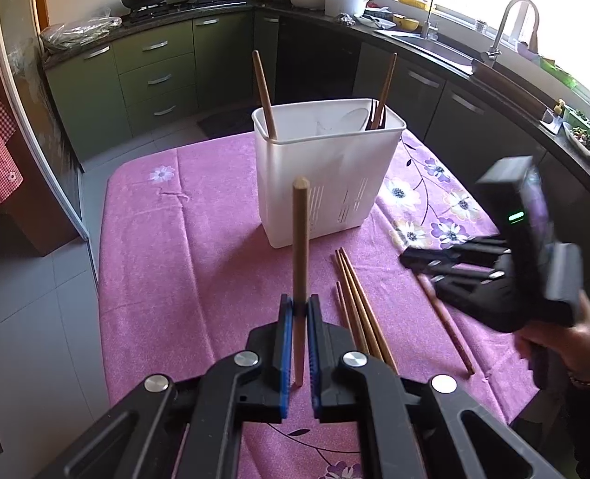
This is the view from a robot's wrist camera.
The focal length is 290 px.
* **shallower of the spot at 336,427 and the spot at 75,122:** spot at 336,427
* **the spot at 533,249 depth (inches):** 5.3
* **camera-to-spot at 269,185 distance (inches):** 10.3
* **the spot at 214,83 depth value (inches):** 62.8
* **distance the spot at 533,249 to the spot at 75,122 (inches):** 74.2
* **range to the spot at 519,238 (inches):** 5.6
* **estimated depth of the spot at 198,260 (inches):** 12.9
